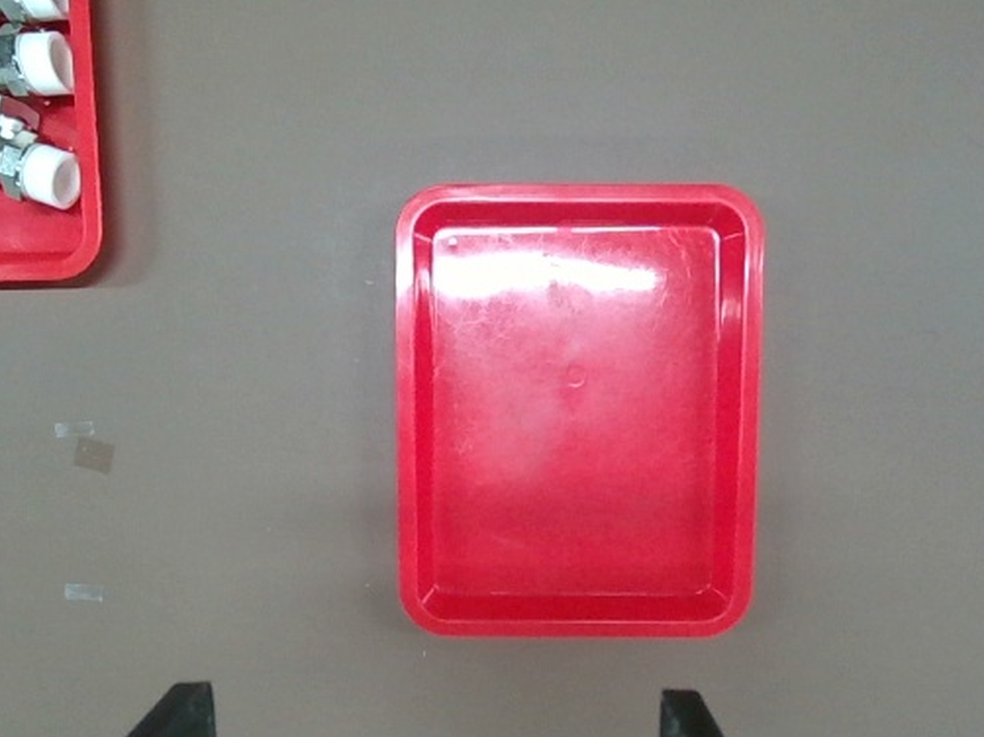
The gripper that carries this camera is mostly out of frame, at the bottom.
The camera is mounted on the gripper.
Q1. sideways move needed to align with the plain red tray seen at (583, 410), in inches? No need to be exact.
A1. From here, 3 inches right.

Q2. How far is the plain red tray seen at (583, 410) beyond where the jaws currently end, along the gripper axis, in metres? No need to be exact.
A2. Still 0.42 metres.

